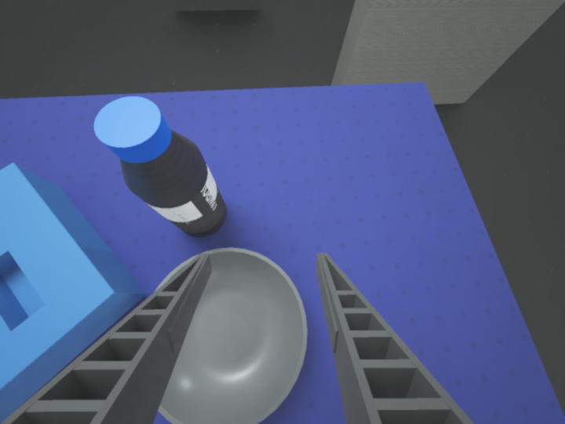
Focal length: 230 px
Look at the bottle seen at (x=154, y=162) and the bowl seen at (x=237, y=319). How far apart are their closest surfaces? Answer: 0.8 inches
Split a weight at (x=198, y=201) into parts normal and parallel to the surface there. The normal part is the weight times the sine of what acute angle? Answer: 0°
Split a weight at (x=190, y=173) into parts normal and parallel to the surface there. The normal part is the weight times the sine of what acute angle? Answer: 24°
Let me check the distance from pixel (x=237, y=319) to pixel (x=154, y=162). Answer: 5.6 inches
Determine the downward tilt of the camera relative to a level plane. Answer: 70°
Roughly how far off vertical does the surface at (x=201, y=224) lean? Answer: 0°
